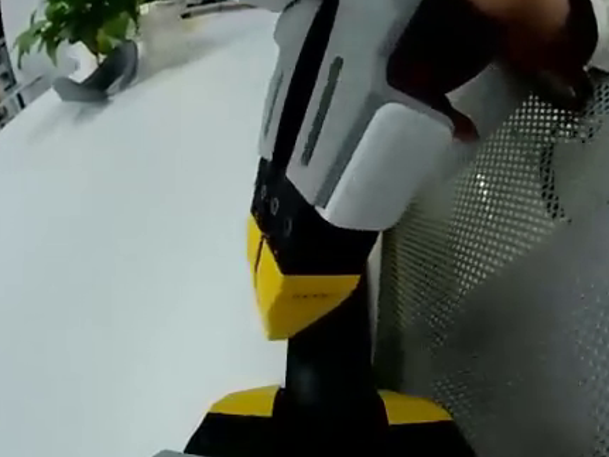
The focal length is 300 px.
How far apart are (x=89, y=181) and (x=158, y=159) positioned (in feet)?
0.275

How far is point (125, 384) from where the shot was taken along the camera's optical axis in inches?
4.90

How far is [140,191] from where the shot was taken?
22.4 cm

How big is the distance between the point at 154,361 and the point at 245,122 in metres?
0.233

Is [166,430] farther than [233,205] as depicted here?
No

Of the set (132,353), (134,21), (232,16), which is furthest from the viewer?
(232,16)

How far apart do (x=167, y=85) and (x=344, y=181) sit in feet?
1.495

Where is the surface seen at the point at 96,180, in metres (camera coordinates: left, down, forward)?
(0.209, -0.049, 0.244)

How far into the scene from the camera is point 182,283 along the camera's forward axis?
166 millimetres

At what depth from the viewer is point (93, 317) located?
0.493 feet

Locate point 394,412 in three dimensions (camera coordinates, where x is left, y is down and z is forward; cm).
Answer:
(-2.9, 6.1, 8.2)

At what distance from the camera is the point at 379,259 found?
172 mm

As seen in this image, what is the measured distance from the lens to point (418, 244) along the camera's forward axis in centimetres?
16.8

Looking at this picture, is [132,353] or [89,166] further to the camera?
[89,166]

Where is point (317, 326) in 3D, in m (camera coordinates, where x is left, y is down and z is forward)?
(-0.005, 0.039, 0.117)

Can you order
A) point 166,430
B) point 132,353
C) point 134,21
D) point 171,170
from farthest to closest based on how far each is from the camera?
1. point 134,21
2. point 171,170
3. point 132,353
4. point 166,430

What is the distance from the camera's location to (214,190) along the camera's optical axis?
0.218 metres

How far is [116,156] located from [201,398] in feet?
0.862

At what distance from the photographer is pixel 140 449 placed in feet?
0.334

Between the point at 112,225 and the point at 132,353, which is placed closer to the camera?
the point at 132,353

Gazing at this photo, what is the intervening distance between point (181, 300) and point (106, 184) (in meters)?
0.164

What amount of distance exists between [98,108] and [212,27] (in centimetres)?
55.3

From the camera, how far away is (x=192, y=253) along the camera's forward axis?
7.09 inches
